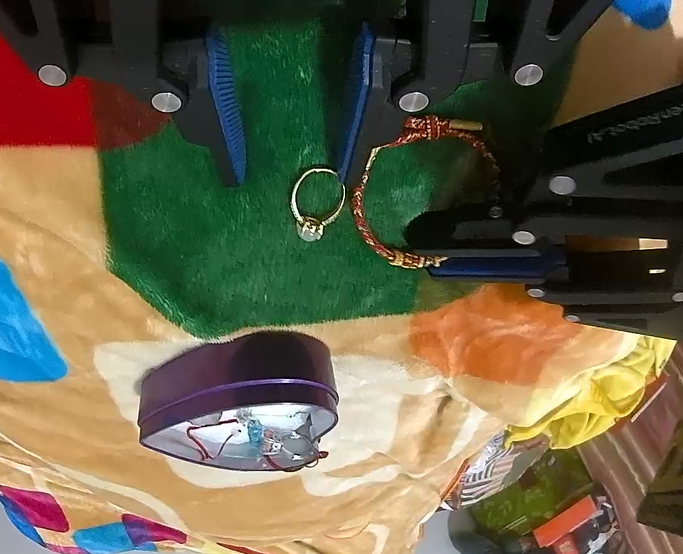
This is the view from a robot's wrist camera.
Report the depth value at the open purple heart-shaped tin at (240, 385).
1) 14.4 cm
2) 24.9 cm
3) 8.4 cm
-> 1
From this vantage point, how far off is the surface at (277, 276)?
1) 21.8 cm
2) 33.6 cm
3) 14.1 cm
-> 3
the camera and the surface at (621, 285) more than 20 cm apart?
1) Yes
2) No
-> 2
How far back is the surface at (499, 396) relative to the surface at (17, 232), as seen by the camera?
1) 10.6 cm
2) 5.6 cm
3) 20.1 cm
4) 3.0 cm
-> 1
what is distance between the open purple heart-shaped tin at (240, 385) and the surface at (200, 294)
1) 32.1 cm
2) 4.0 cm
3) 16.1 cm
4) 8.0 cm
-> 2
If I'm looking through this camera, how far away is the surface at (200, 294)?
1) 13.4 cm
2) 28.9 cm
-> 1
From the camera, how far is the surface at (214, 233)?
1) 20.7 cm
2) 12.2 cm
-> 2
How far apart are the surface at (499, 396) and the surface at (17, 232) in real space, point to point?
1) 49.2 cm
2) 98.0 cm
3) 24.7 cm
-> 3
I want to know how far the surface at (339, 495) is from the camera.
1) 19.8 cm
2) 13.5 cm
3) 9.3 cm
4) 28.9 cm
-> 4
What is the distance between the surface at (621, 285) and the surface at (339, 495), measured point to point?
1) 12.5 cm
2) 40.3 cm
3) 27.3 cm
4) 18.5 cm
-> 3
